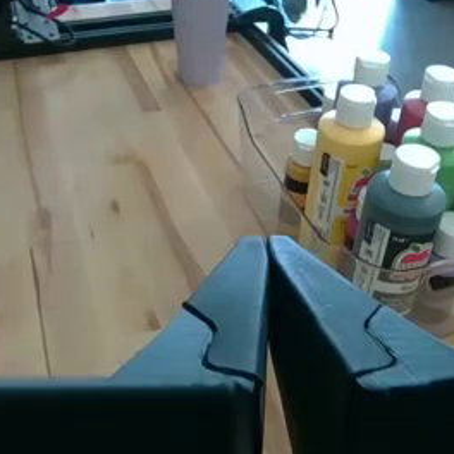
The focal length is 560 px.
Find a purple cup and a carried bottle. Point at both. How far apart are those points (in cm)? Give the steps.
Purple cup: pixel (200, 7), depth ≈ 68.4 cm
Carried bottle: pixel (406, 198), depth ≈ 34.1 cm
Offset in the image plane ≈ 25.6 cm
Depth offset = 68.4 - 34.1 = 34.3 cm
Distance = √(offset in the image plane² + depth offset²) = √(25.6² + 34.3²) = 42.8 cm
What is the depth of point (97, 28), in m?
0.861
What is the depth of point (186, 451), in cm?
3.5
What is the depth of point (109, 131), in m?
0.652
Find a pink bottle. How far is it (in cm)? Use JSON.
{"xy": [441, 81], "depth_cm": 41.9}
